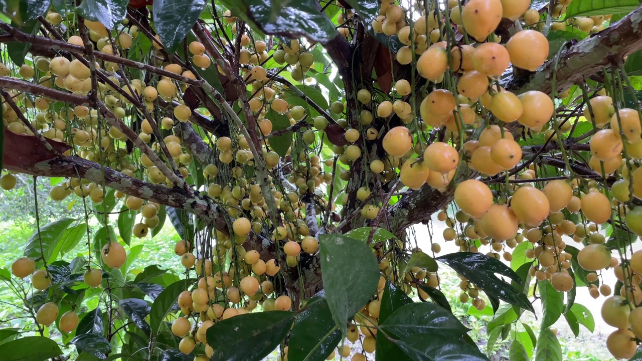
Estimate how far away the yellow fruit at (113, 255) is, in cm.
60.7
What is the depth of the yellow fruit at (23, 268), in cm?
67.4
